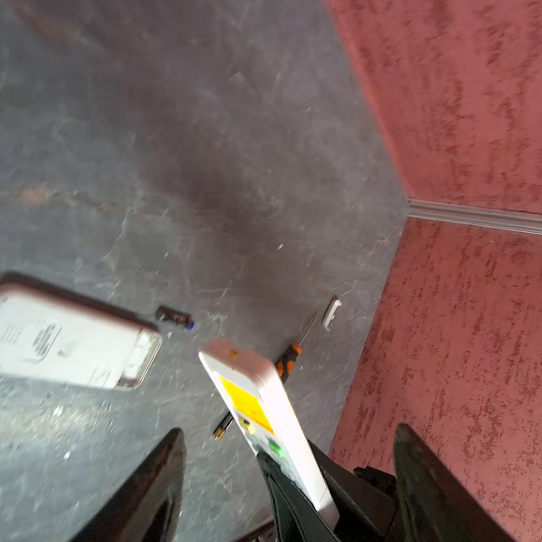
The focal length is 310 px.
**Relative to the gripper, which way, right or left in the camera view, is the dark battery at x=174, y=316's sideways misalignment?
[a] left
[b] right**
[a]

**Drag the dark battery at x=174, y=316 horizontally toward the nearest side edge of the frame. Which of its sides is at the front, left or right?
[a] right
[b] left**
[b]

